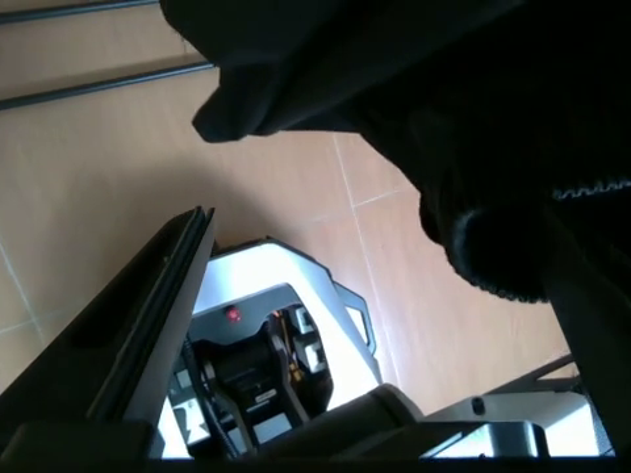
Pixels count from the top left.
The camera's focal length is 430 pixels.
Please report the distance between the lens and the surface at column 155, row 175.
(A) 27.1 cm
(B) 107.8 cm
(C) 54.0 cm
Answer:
(B) 107.8 cm
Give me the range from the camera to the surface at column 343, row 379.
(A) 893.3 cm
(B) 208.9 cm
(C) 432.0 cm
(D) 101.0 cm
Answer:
(D) 101.0 cm
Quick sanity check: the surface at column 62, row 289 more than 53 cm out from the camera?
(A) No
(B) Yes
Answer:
(B) Yes
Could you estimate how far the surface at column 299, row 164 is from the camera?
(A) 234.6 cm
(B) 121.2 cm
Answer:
(B) 121.2 cm
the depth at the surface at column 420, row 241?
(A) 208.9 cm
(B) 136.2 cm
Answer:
(B) 136.2 cm
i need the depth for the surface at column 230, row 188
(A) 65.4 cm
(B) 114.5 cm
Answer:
(B) 114.5 cm
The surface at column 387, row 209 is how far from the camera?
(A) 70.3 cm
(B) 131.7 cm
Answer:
(B) 131.7 cm
